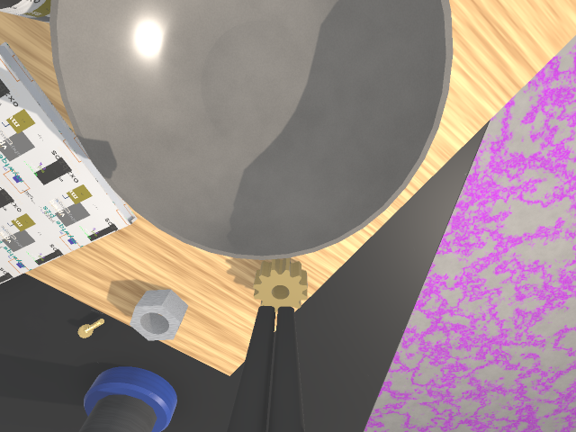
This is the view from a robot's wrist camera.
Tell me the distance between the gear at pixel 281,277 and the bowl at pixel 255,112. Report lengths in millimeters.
About 121 millimeters apart.

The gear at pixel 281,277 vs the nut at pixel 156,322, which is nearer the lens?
the gear

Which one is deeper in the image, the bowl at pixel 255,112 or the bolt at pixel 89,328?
The bolt is the farther one.

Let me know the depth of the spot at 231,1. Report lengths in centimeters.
Approximately 16.1 centimeters.

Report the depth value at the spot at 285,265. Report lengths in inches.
It's roughly 8.8 inches from the lens.

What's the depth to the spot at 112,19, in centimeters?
Somewhere near 14.5 centimeters.

